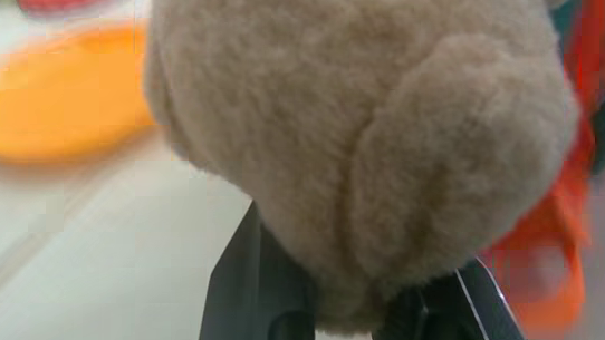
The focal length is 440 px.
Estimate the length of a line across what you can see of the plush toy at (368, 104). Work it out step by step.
True size ~ 6.1 cm
Endpoints: (151, 104), (576, 104)
Size in pixels = 576 - 151 = 425 px
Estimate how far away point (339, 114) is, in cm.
5.3
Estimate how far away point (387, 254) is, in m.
0.057
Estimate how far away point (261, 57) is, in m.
0.054
